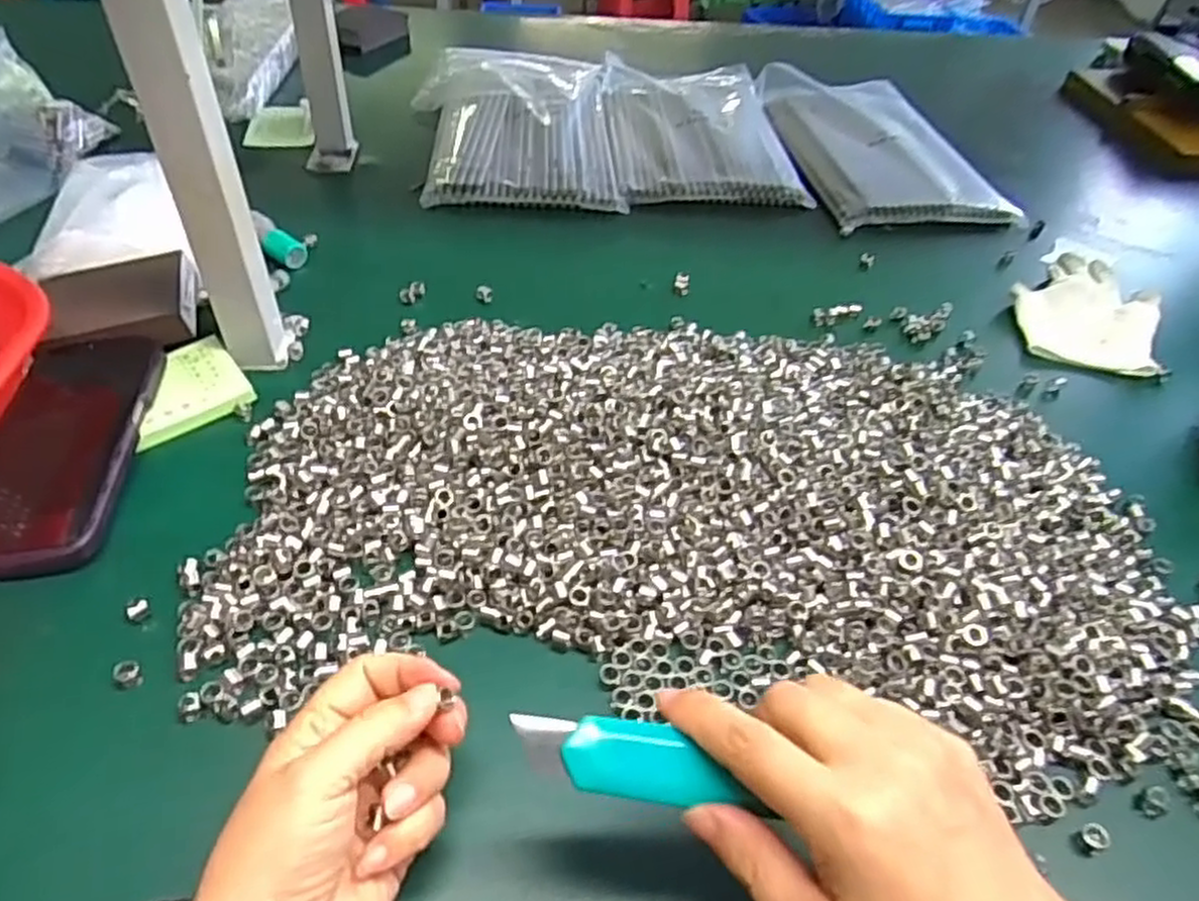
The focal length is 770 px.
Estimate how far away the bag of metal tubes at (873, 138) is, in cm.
81.6
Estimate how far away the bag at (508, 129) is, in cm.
80.8
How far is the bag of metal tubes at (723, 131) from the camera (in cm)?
82.5
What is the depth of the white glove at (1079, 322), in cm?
61.5
